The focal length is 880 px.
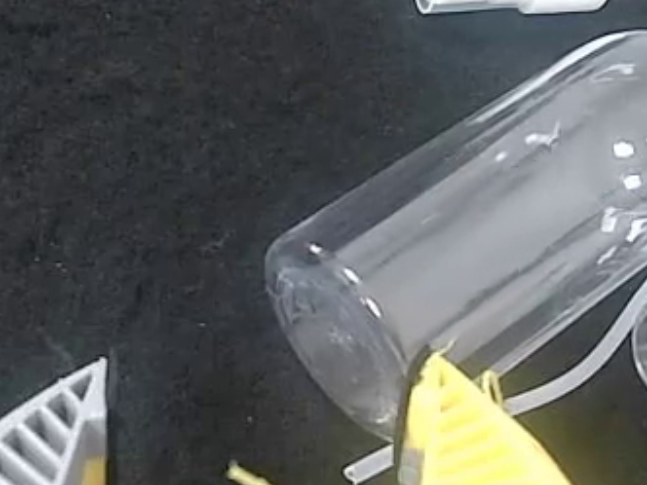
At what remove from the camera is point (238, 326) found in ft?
0.571

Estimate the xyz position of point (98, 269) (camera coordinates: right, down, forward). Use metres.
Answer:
(-0.045, 0.005, 0.174)

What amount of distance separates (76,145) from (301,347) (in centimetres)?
6.6

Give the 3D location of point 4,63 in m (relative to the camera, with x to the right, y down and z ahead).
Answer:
(-0.070, -0.040, 0.190)

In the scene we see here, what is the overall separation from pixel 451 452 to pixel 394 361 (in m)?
0.029

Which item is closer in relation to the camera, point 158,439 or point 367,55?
point 158,439

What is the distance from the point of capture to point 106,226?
0.178 meters

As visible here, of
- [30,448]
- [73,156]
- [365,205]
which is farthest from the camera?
[73,156]

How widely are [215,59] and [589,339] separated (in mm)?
99

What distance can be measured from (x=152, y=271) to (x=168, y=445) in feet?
0.116

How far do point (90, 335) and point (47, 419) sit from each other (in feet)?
0.198

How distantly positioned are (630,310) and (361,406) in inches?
2.23

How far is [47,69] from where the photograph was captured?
0.629 feet

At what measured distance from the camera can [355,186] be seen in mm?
193

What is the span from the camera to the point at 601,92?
0.568 ft

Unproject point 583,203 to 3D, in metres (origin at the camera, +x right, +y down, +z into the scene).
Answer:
(0.045, -0.007, 0.163)

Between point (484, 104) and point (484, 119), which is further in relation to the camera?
point (484, 104)

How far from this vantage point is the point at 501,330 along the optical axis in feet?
0.495

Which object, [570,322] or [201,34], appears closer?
[570,322]

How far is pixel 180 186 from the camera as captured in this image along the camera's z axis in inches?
7.29

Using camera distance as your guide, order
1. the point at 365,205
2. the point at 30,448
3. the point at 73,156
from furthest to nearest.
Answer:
the point at 73,156
the point at 365,205
the point at 30,448

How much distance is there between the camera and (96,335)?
0.550ft

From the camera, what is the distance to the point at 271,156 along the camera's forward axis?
19.3cm
